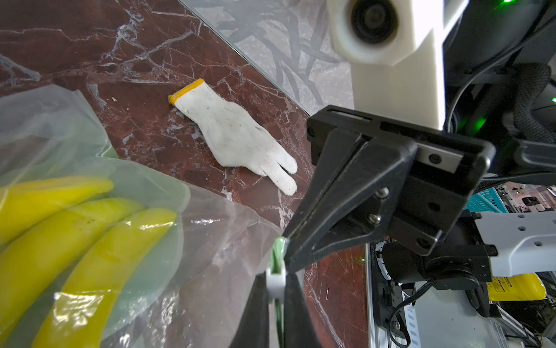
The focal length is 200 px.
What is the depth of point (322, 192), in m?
0.105
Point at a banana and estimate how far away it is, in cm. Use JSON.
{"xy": [72, 328], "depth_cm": 11.1}
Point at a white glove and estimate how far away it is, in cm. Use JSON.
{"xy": [242, 145], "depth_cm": 27.9}
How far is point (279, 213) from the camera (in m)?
0.283
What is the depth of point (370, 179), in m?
0.098
